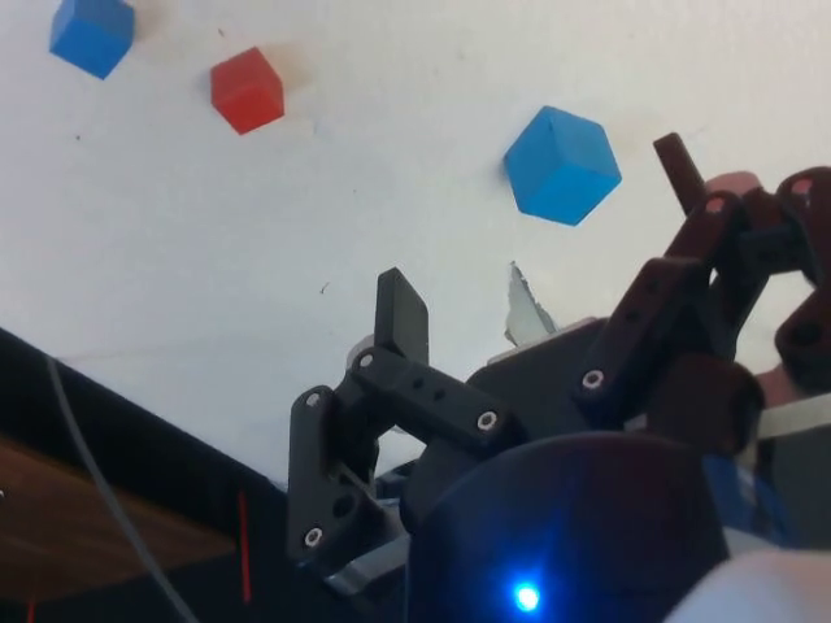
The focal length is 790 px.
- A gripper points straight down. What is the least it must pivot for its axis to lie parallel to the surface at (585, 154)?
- approx. 1°
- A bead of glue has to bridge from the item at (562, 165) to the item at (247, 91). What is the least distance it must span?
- approx. 161 mm
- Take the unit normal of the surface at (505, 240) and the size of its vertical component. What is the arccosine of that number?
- approx. 0°
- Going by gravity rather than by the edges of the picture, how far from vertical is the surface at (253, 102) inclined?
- approx. 86°
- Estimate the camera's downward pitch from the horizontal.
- approx. 32°
